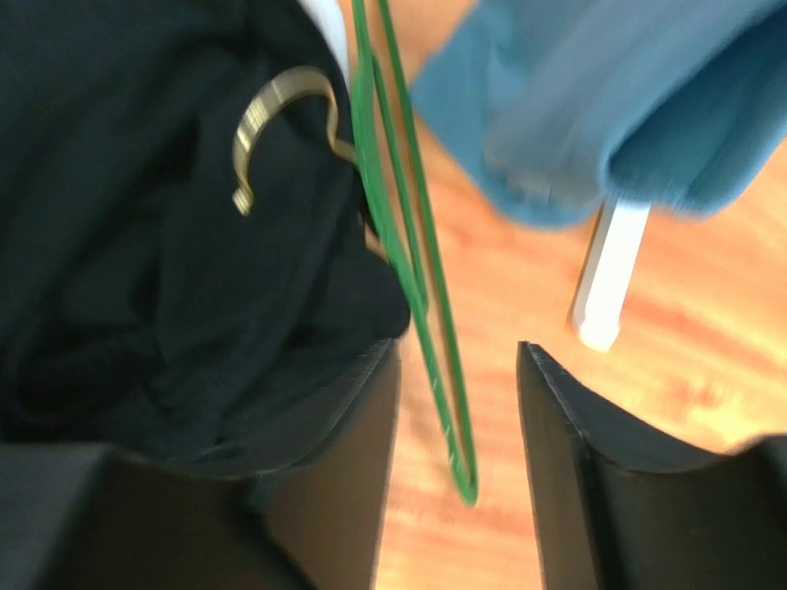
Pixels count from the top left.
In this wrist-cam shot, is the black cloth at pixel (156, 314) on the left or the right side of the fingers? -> left
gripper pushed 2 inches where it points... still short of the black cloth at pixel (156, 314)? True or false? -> false
